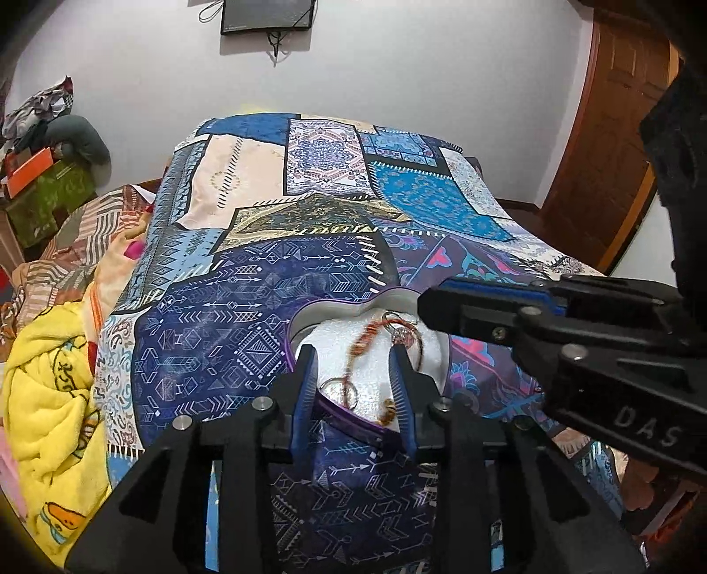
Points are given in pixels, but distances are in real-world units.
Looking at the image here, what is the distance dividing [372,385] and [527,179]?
2217 millimetres

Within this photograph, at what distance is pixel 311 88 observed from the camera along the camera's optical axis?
102.7cm

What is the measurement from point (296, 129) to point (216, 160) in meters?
0.234

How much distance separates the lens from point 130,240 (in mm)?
362

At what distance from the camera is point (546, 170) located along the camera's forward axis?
5.364 feet

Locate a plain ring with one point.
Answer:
(338,389)

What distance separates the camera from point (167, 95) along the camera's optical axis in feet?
2.667

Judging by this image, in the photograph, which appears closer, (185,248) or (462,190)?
(185,248)

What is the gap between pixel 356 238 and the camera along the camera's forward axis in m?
0.244

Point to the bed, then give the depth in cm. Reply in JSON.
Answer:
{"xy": [274, 309], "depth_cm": 18.8}

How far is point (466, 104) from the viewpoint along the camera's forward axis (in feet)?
3.948

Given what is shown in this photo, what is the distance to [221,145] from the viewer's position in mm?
438

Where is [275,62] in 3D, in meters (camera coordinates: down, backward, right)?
(-1.012, -0.885, -0.360)

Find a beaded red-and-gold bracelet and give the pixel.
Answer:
(363, 340)

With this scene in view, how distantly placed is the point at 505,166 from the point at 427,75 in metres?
0.884

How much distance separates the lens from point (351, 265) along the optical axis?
0.215m

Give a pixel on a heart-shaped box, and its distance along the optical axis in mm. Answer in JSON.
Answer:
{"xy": [336, 314], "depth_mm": 172}

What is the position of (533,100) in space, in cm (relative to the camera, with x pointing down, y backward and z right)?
(-122.3, -119.0, 118.3)

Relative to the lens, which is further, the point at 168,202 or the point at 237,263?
the point at 168,202

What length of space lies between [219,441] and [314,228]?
0.218 metres

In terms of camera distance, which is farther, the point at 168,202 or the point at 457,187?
the point at 457,187
